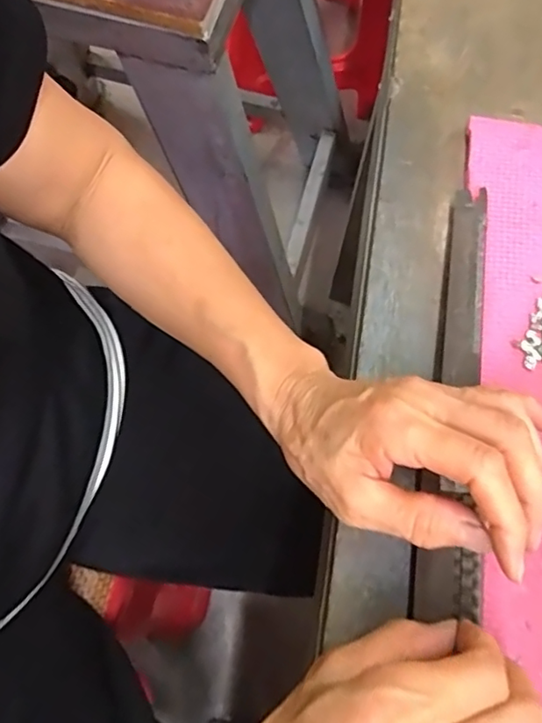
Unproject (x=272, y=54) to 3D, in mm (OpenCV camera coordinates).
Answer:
(3, -474, 789)

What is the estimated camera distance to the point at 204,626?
0.969 metres

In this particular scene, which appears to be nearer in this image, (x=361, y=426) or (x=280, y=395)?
(x=361, y=426)

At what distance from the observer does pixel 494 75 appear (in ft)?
1.272

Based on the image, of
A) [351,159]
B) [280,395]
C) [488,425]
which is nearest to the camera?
[488,425]

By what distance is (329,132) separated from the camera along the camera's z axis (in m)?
0.988

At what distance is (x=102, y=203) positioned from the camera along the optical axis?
0.338 m

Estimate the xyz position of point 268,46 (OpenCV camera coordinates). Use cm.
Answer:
(-0.3, -47.9, 77.4)

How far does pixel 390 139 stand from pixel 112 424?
305mm

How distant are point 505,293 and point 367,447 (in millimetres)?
151

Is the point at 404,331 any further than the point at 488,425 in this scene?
Yes

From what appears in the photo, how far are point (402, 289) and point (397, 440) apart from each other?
132 millimetres

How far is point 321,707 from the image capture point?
0.240m

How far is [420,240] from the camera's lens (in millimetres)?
359

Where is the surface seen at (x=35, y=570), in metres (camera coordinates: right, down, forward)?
(-0.161, 0.137, 0.436)

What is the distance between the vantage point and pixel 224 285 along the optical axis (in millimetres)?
333

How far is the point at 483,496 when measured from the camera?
23.4cm

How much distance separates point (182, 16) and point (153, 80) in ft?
0.347

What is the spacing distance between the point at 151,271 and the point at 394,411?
0.169 metres

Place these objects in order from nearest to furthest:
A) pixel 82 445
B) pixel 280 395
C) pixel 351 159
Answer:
pixel 280 395 < pixel 82 445 < pixel 351 159

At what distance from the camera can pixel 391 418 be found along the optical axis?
0.251 meters

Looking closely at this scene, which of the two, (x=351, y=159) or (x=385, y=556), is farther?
(x=351, y=159)

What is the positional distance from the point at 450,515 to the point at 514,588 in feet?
0.249
